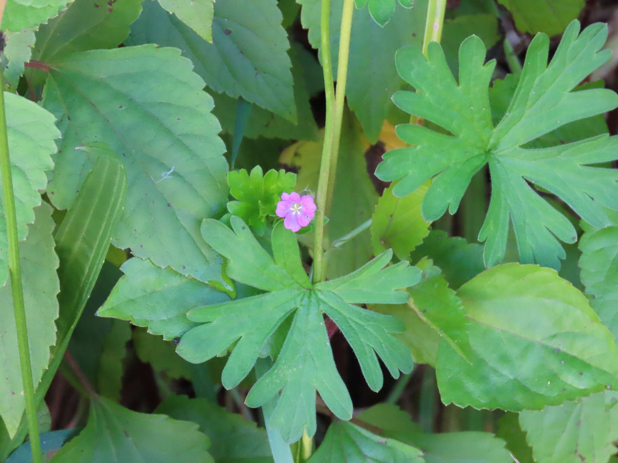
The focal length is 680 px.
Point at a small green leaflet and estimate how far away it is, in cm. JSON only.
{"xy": [304, 329], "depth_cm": 15.4}
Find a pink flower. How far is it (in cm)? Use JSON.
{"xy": [296, 210], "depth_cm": 15.2}
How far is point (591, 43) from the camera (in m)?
0.164
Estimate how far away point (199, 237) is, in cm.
15.1
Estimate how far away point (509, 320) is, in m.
0.175
